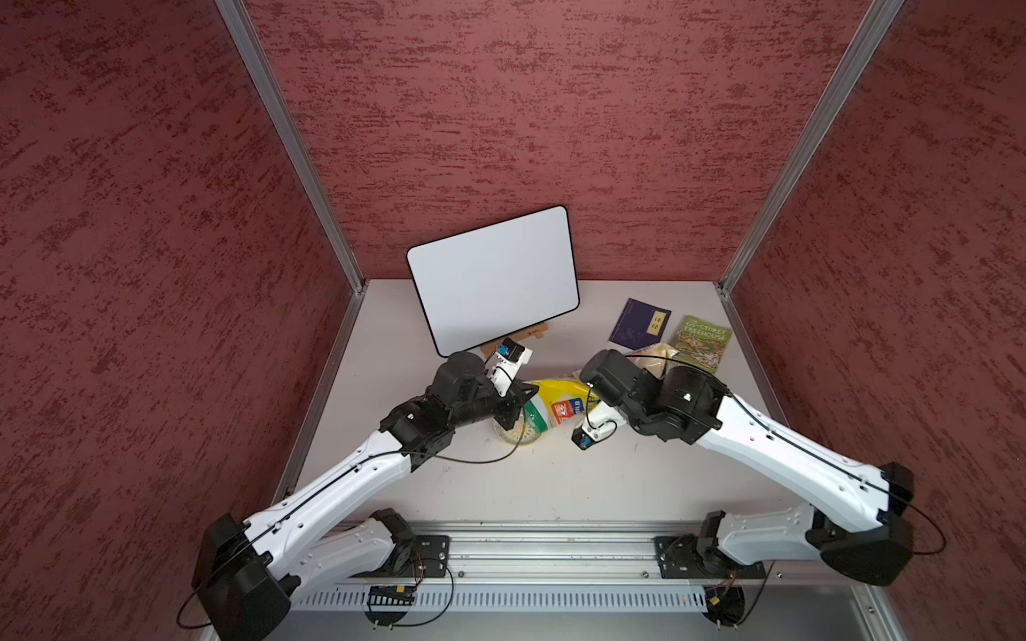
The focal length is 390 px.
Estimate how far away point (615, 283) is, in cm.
124.7
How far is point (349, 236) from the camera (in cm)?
114.1
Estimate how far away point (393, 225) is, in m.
1.109
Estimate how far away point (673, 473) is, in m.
0.947
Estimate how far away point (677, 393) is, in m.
0.461
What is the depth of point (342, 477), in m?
0.467
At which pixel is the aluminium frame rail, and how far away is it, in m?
(484, 542), 0.779 m
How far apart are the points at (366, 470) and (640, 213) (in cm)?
91.7
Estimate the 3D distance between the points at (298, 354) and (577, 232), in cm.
80.4
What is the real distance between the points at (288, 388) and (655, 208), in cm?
104.0
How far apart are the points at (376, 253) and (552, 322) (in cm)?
58.2
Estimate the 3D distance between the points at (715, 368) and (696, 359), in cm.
5.0
